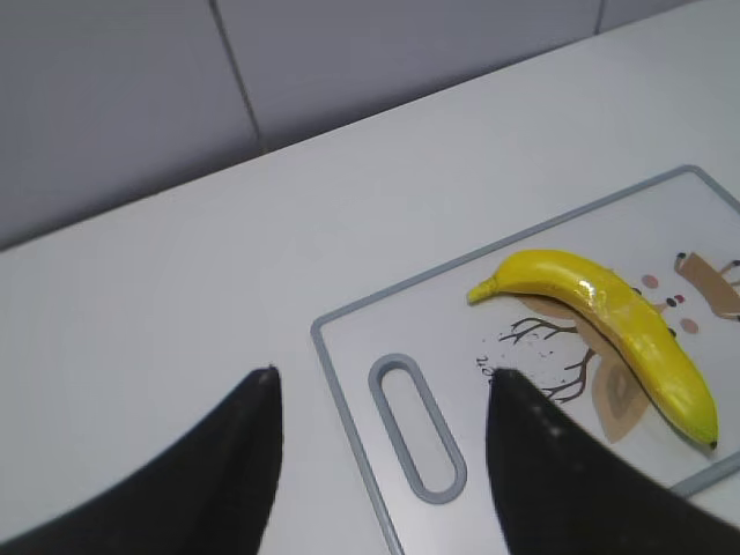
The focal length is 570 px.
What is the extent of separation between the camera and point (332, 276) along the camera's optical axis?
501 mm

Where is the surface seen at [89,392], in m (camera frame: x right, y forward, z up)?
(-0.239, 0.482, -0.111)

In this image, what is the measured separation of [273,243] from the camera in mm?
539

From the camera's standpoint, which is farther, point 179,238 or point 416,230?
point 179,238

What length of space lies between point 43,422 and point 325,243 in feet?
0.915

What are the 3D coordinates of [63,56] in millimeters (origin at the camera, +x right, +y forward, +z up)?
(-265, 489, 175)

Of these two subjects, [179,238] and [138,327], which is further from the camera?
[179,238]

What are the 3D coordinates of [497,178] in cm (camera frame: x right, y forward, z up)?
(11.7, 53.0, 7.7)

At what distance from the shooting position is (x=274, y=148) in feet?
2.099

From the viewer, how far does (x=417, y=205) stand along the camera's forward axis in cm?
53.1

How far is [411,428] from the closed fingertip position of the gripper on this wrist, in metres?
0.301

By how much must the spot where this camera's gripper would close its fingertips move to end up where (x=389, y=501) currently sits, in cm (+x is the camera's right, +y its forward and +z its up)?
(0.9, 25.9, -12.7)

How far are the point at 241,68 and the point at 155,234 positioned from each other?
7.33 inches

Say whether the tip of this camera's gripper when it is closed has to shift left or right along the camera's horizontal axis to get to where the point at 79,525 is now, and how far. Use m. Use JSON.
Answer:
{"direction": "left", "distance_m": 0.036}

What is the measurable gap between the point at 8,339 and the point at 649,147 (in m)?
0.616

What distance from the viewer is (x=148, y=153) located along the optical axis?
1.934 ft

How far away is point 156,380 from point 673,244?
0.433 m

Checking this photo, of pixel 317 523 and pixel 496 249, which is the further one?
pixel 496 249

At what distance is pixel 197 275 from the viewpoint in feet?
1.753

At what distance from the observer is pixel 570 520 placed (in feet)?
0.244

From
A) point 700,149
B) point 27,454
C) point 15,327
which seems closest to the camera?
point 27,454

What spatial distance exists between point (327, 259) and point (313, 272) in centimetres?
1.7

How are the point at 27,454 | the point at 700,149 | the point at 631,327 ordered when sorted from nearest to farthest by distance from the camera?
the point at 631,327 < the point at 27,454 < the point at 700,149

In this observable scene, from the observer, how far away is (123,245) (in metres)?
0.579

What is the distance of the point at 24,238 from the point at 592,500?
26.48 inches

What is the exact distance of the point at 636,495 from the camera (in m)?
0.073

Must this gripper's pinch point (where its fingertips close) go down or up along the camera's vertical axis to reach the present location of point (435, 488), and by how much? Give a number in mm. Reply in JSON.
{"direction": "down", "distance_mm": 119}
